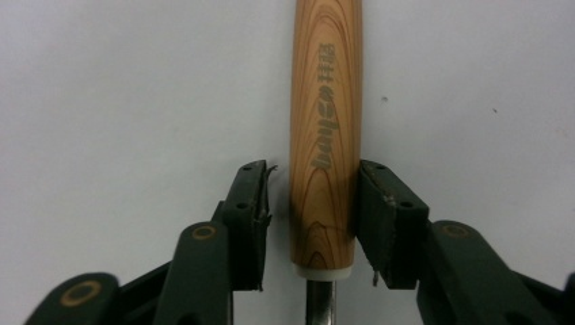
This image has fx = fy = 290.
Pixel (189, 184) has a depth from the camera of 10.8cm.
Pixel (475, 102) sits 10.3cm from the camera.
As for pixel (304, 186) and pixel (357, 285), the farther away is pixel (357, 285).
The photo places pixel (434, 69) at a depth of 10.2cm.
The range from the camera to pixel (67, 253) is 11.1cm.
The camera sees pixel (468, 195) at a depth of 10.5cm.
Straight-line distance, pixel (434, 69) to pixel (189, 184): 9.7cm.
